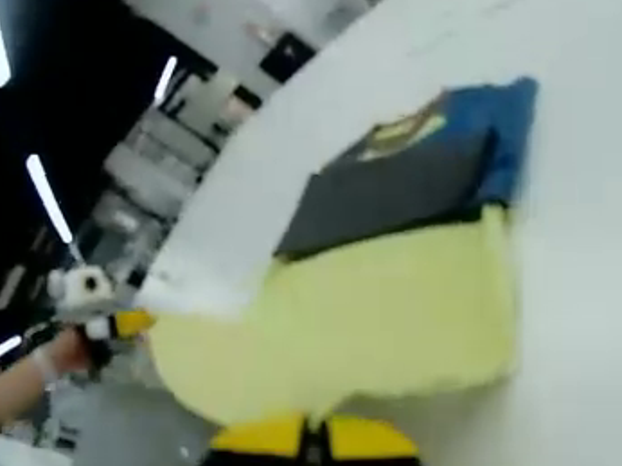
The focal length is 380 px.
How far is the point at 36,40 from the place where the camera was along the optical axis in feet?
8.626

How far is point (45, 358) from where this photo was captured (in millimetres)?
433

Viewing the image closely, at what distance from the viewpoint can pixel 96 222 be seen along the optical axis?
18.380ft

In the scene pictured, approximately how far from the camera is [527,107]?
27.4cm

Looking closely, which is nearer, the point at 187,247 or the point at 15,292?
the point at 187,247

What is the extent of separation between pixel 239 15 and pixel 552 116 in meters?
3.112

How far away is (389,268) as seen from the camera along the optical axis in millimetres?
284

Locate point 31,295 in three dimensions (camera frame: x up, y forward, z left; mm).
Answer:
(-1061, 5077, 4750)

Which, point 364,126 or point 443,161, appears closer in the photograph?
point 443,161

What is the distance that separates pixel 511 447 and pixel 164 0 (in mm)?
3716

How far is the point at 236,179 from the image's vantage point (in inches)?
46.76

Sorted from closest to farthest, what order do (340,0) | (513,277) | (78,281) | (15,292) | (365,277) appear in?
(513,277) → (365,277) → (78,281) → (340,0) → (15,292)

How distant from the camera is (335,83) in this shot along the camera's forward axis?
88.3 centimetres

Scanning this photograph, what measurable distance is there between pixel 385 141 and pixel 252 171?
2.131 feet

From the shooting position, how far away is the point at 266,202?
2.436 ft

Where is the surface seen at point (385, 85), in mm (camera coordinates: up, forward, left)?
(247, 591, -126)

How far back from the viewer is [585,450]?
117 mm

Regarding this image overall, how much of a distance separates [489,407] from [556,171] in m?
0.166

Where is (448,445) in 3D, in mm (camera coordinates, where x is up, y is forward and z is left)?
(-120, 180, -78)

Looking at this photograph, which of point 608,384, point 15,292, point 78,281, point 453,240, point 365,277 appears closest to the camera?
point 608,384

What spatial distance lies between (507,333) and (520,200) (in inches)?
4.16

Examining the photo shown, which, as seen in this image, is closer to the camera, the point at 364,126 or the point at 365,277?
the point at 365,277

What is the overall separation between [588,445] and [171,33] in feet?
12.807
